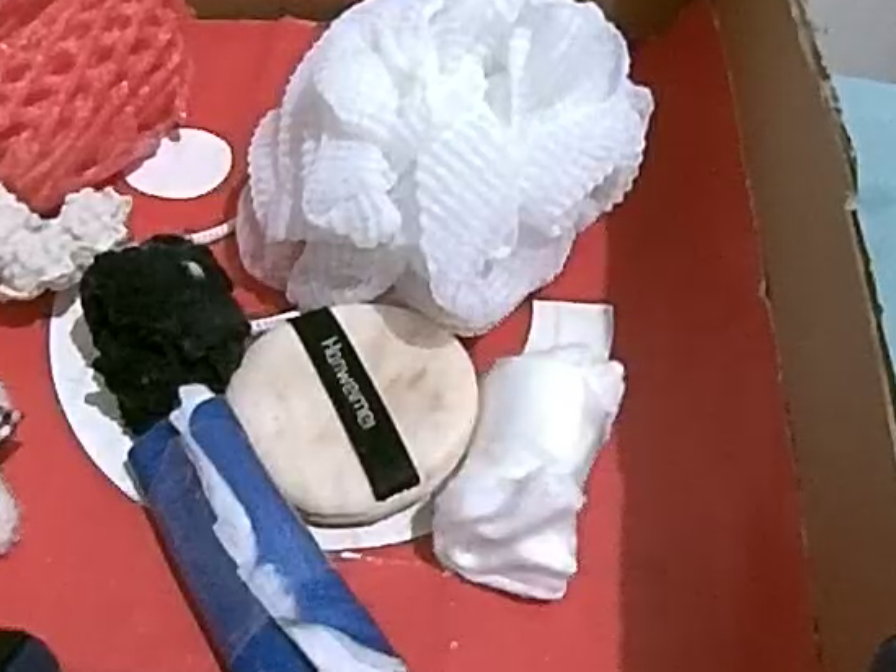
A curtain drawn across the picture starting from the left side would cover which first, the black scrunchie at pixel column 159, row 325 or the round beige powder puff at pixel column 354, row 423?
The black scrunchie
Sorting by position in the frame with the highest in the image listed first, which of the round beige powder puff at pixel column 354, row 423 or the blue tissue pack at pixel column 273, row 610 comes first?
The round beige powder puff
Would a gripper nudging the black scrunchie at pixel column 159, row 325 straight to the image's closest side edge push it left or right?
Left
